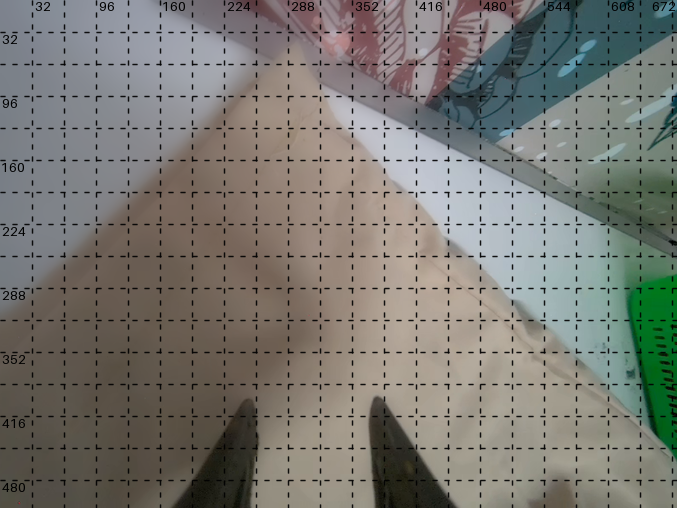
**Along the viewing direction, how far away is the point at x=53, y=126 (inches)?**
3.1 in

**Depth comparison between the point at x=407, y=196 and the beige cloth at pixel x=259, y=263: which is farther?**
The point at x=407, y=196

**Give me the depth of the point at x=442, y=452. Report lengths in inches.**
5.8 in

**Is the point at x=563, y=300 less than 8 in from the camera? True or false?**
False

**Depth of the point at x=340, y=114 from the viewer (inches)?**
5.7 in

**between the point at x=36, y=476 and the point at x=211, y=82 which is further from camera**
The point at x=211, y=82

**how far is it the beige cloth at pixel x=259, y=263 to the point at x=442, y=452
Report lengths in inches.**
4.9 in

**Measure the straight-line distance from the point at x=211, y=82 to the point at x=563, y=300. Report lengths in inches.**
11.5 in

